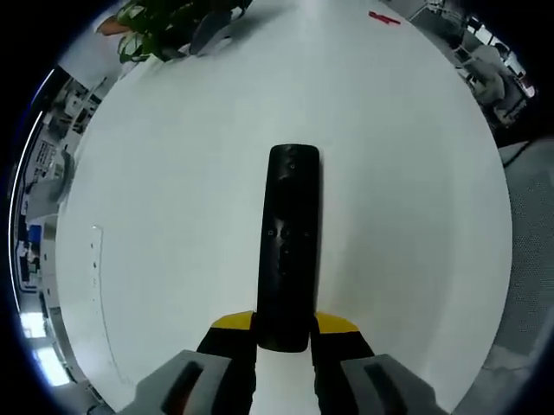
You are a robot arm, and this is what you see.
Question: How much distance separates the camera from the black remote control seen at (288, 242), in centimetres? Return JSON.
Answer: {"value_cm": 11.5}

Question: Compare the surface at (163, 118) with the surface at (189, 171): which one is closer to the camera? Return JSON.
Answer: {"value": "surface at (189, 171)"}

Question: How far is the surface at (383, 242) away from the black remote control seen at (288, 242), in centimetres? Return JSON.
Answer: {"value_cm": 7.2}

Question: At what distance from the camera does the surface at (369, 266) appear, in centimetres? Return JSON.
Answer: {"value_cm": 12.1}

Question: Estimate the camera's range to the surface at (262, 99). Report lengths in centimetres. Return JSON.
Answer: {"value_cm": 15.7}

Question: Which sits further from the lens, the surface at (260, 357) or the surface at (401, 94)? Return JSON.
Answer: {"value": "surface at (401, 94)"}

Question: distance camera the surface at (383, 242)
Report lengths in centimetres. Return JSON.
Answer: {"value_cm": 12.2}

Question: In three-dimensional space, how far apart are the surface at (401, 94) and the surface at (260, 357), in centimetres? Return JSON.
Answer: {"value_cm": 30.0}

